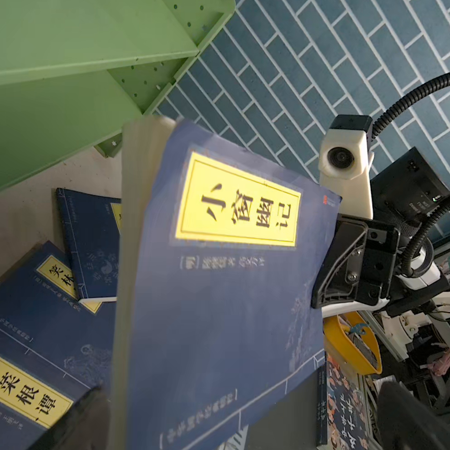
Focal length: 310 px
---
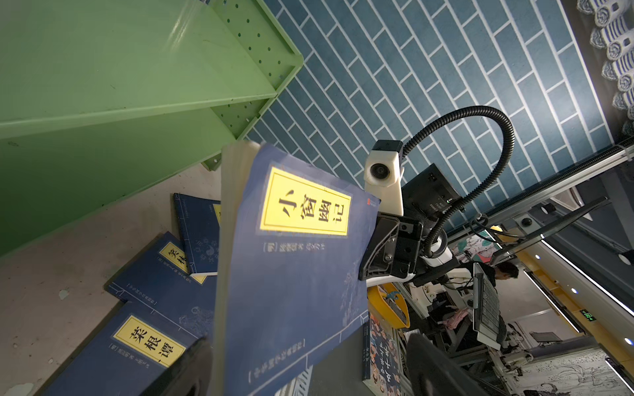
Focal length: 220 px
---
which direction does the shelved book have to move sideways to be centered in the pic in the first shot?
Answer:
Right.
